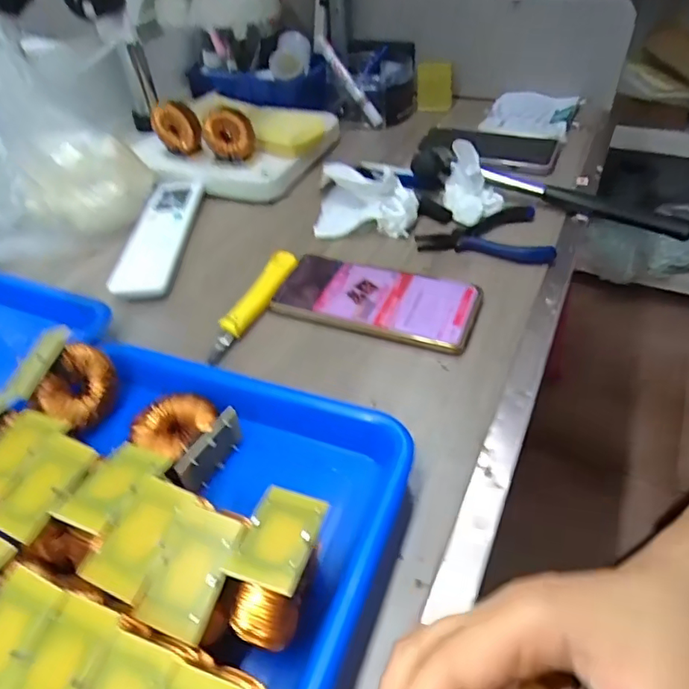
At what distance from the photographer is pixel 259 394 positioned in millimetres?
338

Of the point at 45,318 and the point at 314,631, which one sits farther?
the point at 45,318

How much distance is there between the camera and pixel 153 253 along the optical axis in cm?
47.6

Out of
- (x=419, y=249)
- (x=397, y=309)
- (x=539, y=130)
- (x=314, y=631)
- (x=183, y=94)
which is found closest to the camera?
(x=314, y=631)

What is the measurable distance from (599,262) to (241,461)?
127.0 cm

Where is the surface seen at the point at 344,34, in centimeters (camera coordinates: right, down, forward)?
(-0.1, -44.6, 75.3)

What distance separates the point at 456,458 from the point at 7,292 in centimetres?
38.9

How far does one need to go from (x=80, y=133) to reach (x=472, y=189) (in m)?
0.394

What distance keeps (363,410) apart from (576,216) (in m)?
0.328

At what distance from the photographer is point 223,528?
0.232m

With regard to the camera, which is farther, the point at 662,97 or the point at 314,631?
the point at 662,97

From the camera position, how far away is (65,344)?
13.15 inches

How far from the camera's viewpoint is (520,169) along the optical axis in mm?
581

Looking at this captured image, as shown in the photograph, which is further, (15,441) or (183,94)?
(183,94)

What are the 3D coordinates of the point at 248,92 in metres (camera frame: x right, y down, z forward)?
(-0.131, -0.344, 0.713)

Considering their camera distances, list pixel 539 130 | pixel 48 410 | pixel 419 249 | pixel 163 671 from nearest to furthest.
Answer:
pixel 163 671 → pixel 48 410 → pixel 419 249 → pixel 539 130

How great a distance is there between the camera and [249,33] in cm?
68.3

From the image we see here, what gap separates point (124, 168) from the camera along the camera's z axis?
21.04 inches

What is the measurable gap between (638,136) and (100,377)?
123.2 centimetres

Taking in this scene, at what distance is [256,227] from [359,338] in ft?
0.646

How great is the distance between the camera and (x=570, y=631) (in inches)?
6.75

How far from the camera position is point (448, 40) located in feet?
2.721

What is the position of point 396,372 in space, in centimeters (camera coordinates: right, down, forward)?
(3.8, 2.0, 38.0)
